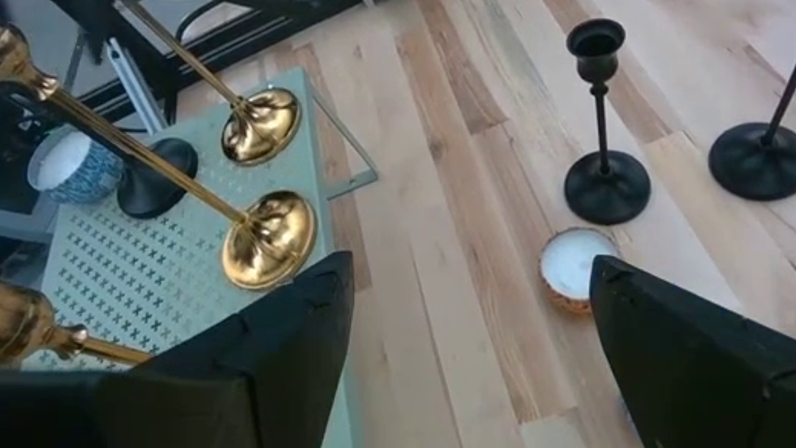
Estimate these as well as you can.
[request] If we want the gripper farther from the black candle stick holder at <761, 161>, do we nudge it right or left?
[reply] Left
[request] If the robot picked up the black candle stick holder at <761, 161>, would it need to carry it left or right to reach the small bowl at <74, 166>?
[reply] Left
